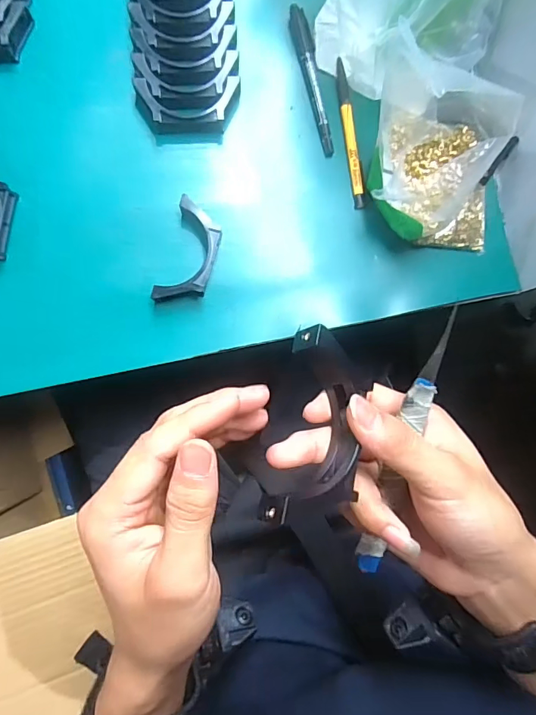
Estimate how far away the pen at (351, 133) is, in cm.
40.9
